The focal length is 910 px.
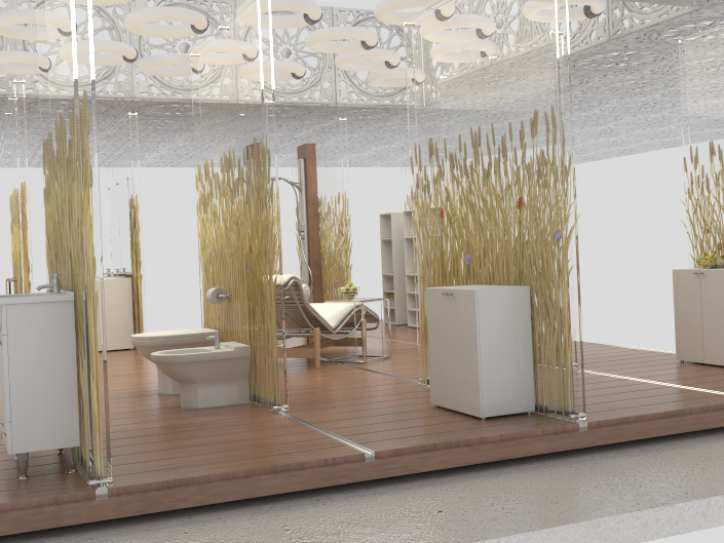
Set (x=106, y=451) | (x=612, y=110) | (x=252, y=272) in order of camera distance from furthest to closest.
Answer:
(x=612, y=110), (x=252, y=272), (x=106, y=451)

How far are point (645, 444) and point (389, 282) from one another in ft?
23.9

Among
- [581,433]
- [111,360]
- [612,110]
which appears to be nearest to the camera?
[581,433]

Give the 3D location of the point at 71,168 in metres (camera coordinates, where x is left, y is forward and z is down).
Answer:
(1.30, 4.05, -0.46)

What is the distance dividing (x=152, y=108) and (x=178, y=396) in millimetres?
5389

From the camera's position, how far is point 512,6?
5220 millimetres

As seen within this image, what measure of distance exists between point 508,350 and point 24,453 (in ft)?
8.48

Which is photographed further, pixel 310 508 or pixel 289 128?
pixel 289 128

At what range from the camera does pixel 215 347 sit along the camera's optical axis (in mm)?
6085

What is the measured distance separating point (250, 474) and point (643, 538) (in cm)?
172

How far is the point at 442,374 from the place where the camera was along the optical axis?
5.45 meters

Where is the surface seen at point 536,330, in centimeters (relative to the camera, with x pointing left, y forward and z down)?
(-99, 517, 33)

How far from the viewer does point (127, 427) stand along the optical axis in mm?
5327

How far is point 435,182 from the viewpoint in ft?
20.2

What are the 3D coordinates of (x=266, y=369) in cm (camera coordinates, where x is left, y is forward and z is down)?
(60, 570, 61)

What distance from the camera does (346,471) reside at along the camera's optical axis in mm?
4285

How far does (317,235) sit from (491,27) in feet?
21.2

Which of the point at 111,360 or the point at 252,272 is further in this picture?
the point at 111,360

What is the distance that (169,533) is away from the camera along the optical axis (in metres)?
3.78

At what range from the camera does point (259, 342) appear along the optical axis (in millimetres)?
5817

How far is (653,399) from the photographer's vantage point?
550 centimetres

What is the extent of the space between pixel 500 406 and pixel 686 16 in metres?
4.17
